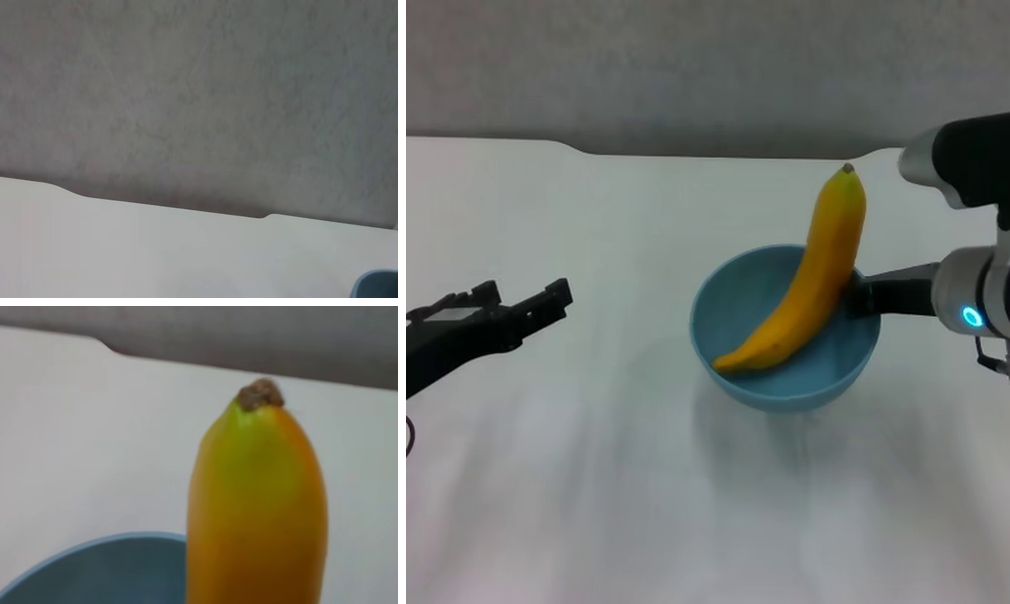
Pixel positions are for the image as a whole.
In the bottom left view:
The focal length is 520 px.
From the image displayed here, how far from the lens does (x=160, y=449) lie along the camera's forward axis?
427mm

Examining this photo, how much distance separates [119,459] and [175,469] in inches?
1.92

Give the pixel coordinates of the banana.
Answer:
(258, 510)

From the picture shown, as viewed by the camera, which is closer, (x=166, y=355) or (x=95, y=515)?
(x=95, y=515)

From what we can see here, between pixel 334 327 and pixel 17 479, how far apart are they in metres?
0.306

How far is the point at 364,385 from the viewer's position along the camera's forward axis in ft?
1.660

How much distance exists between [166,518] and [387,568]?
0.149 m

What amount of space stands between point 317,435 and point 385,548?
0.113 meters

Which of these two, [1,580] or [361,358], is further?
[361,358]

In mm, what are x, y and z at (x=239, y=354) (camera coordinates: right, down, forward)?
(42, -104, 531)

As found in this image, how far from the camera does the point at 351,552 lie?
0.341 m

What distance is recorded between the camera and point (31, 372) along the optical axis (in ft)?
1.725

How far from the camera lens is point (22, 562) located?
35.9 centimetres

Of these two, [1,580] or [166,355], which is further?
[166,355]

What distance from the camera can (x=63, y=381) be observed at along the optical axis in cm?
50.8

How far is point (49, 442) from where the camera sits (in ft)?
1.463

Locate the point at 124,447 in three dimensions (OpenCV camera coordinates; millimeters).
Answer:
(-63, -6, 432)

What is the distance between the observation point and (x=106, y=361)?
525 mm
